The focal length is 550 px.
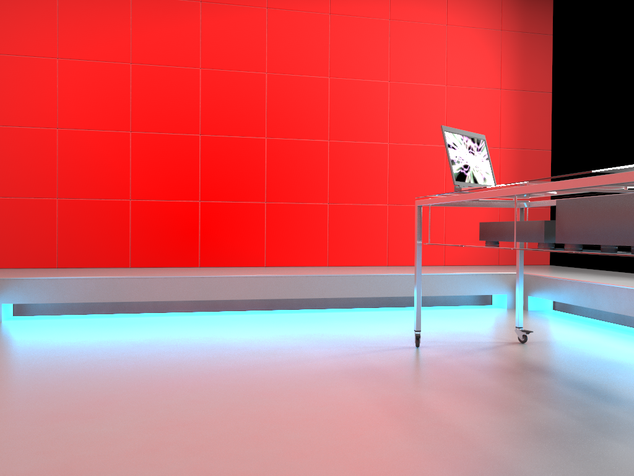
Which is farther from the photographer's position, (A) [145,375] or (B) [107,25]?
(B) [107,25]

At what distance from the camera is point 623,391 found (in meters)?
1.85

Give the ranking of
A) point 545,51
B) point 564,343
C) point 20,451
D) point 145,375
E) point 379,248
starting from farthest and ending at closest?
point 545,51 > point 379,248 > point 564,343 > point 145,375 > point 20,451

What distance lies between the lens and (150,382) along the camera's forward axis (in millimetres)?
1913

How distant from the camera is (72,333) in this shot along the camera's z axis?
111 inches

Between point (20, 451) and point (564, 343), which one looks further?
point (564, 343)

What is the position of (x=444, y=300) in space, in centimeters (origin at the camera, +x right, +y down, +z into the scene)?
(92, 45, 394)

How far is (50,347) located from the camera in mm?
2464

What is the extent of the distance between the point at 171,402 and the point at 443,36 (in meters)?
3.90

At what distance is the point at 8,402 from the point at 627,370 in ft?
7.19

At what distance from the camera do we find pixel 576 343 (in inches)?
105

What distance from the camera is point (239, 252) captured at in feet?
13.8

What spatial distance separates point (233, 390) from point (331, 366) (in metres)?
0.47

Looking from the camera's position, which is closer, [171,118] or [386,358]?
[386,358]

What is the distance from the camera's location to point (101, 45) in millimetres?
3986

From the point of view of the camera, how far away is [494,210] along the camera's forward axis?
4675 millimetres

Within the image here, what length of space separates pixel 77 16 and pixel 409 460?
12.8 feet

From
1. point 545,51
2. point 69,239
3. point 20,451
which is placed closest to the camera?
point 20,451

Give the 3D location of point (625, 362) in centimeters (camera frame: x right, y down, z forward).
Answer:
(127, 51, 226)

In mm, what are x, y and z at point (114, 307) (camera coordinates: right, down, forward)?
(-1277, 435, 3459)

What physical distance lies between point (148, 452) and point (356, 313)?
2357 millimetres

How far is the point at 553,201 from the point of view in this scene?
2.39m

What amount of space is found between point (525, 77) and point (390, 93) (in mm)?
1240
